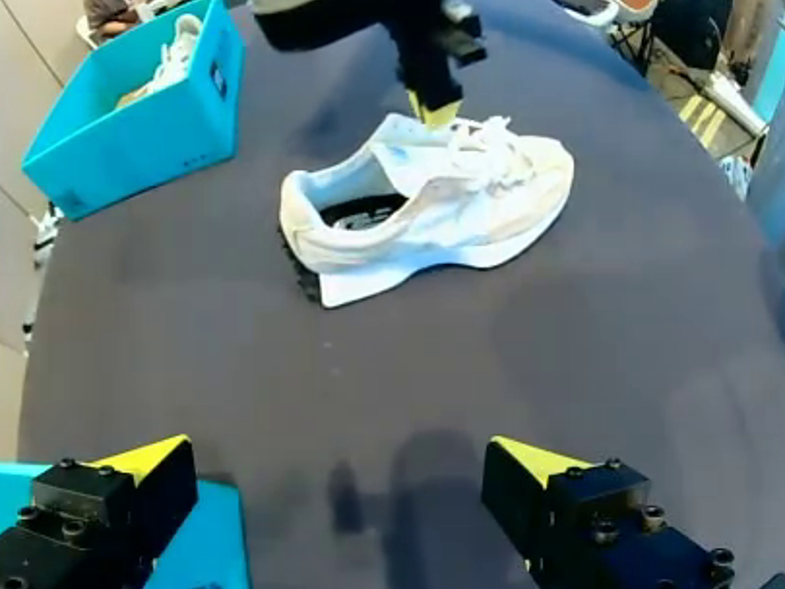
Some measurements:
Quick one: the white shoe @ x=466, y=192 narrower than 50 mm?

no

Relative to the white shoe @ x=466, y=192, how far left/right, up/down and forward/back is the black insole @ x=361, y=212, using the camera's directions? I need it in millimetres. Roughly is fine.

left by 78 mm, down by 4 mm and forward by 67 mm

